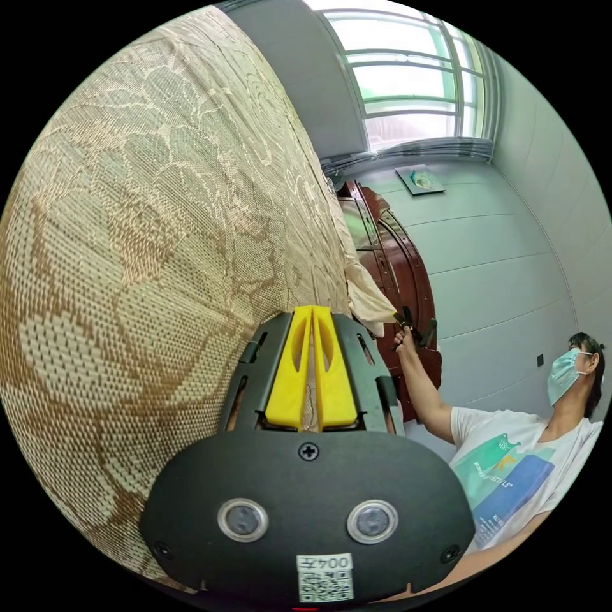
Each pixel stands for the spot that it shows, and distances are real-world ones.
* **distance from the spot at pixel (x=399, y=166) to the spot at pixel (x=452, y=309):** 3.64 metres
* **measured depth of the spot at pixel (x=425, y=206):** 2.86 metres
* **shallower of the spot at pixel (x=435, y=252) and the spot at pixel (x=399, y=166):** the spot at pixel (x=435, y=252)
* **the spot at pixel (x=444, y=326) z distance from camera:** 2.45 metres
